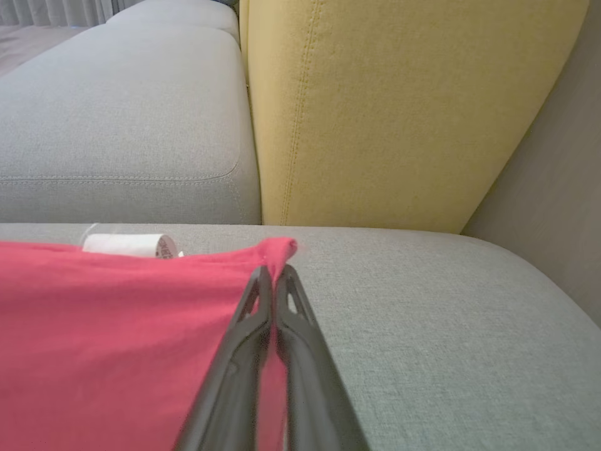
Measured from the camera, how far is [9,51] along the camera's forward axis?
77.45 inches

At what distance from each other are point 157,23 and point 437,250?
1333 mm

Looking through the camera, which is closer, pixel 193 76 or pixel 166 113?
pixel 166 113

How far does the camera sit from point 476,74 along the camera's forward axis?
1.086ft

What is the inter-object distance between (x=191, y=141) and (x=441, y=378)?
17.24 inches

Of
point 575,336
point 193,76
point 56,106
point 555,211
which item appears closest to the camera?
point 575,336

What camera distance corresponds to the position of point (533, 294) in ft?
0.985

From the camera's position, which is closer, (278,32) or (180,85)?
(278,32)

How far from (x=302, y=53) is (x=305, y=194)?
157 mm

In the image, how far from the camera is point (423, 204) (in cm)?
43.2

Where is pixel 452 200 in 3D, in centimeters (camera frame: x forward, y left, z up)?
(43.8, -20.4, 3.3)

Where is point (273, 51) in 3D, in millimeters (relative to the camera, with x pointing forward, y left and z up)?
(378, 33, 206)

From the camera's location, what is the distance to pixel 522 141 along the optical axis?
16.94 inches

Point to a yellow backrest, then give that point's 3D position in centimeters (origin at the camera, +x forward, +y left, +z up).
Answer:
(401, 94), at (33.2, -10.1, 13.2)

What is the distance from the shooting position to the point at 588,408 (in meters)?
0.207

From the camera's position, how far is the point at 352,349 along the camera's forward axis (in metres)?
0.206

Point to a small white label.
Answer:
[129,244]

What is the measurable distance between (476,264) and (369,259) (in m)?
0.115

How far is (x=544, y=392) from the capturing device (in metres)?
0.210
